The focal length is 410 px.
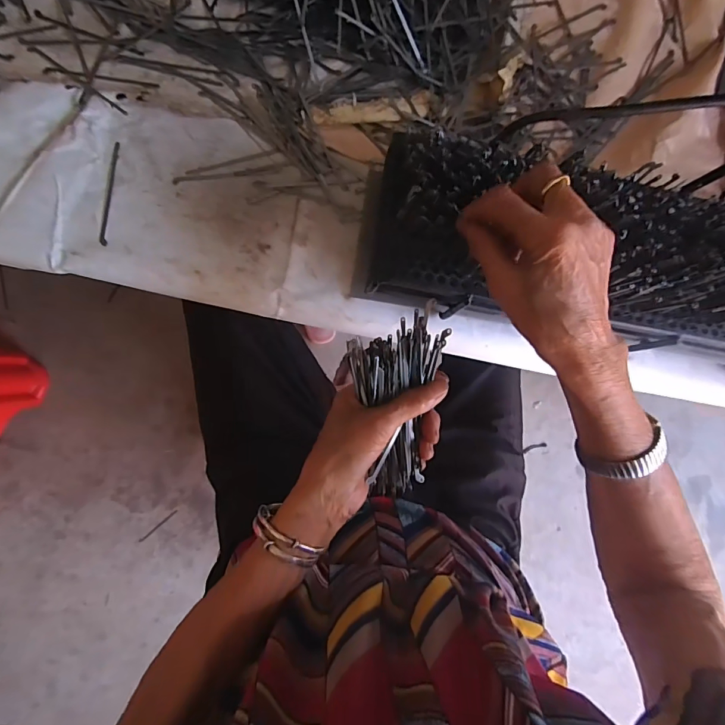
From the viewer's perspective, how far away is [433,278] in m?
0.382

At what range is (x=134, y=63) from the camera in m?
0.411

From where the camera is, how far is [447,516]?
46.7 centimetres

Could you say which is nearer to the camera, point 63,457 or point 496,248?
point 496,248

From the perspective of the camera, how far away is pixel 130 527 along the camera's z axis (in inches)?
36.76

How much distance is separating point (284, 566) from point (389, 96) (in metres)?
0.483

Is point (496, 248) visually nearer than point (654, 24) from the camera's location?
Yes

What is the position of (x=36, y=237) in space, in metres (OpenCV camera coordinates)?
(-0.324, -0.123, 0.383)

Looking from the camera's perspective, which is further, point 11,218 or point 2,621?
point 2,621

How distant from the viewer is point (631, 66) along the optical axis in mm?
541

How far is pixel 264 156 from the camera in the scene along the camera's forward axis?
17.43 inches

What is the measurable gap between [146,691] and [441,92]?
0.618 meters

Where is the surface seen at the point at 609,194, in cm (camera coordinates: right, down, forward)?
(20.9, -14.4, 37.2)

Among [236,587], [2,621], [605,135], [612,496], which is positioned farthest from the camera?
[2,621]

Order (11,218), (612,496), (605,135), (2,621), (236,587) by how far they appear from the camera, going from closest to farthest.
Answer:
(236,587)
(612,496)
(11,218)
(605,135)
(2,621)

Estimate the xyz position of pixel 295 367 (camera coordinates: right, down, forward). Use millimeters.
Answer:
(-94, 8, 547)

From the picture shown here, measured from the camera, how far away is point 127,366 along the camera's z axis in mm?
918

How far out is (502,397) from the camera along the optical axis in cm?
59.0

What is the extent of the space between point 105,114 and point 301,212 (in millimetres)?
217

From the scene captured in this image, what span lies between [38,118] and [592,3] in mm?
653

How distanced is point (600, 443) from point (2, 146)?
23.41 inches

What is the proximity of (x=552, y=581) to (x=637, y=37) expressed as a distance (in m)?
1.165

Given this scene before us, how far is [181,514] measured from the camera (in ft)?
3.161
